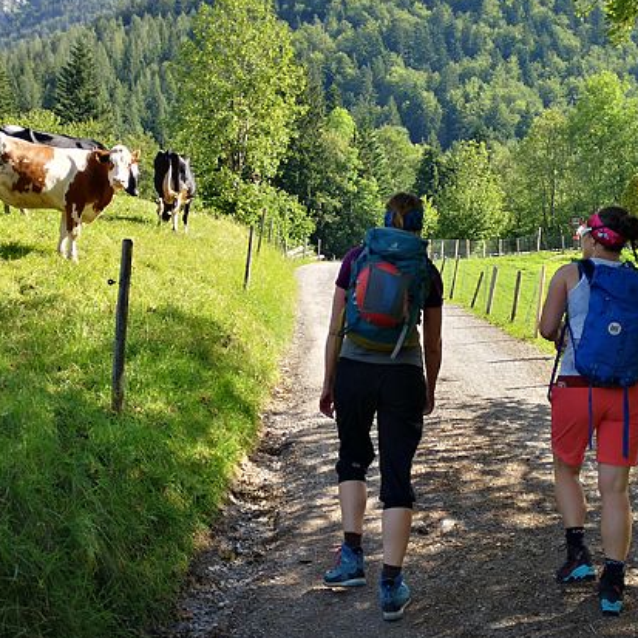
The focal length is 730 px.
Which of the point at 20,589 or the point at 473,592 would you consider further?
the point at 473,592

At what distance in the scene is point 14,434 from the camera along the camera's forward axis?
5.03 meters

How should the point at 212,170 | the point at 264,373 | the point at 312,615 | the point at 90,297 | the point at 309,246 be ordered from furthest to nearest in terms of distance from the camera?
the point at 309,246 → the point at 212,170 → the point at 264,373 → the point at 90,297 → the point at 312,615

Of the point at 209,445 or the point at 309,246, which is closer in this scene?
the point at 209,445

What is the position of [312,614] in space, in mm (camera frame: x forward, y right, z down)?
(4567, -38, 1855)

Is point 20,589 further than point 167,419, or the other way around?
point 167,419

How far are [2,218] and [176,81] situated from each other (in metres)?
22.0

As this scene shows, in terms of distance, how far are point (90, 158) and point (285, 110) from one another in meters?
21.8

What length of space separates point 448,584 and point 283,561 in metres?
1.27

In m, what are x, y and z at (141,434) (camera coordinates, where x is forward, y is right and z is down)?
(6.01, -1.45, 0.95)

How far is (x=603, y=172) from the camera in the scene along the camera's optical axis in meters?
68.8

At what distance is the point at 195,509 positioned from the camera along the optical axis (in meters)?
5.73

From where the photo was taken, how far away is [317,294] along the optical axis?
26012 millimetres

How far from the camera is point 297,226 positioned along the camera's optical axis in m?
48.8

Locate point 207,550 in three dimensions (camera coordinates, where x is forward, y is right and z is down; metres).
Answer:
(5.52, -0.84, 1.75)

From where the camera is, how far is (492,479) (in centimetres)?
685

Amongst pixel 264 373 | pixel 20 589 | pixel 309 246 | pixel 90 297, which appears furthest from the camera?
pixel 309 246

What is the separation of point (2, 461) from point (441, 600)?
9.44 ft

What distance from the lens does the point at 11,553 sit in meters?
3.82

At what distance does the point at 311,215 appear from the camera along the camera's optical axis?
2607 inches

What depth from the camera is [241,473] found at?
7.22 metres

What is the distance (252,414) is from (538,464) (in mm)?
3341

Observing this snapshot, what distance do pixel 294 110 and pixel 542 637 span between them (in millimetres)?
30927
